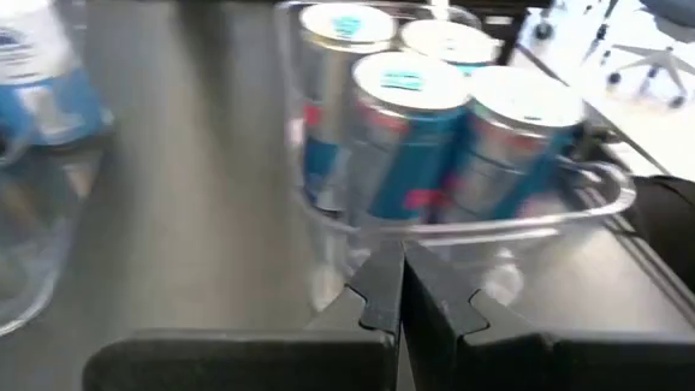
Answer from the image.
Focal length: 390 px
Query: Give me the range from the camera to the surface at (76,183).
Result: The depth is 11.9 inches.
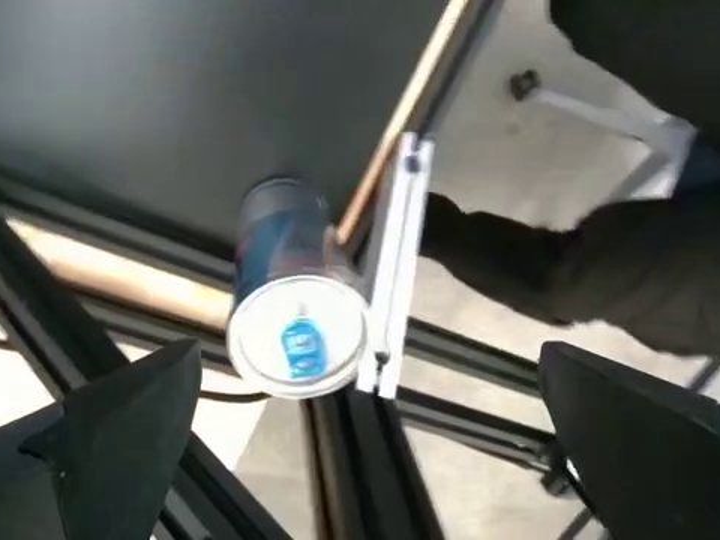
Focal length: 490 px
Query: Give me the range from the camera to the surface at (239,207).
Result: The depth is 11.3 inches.
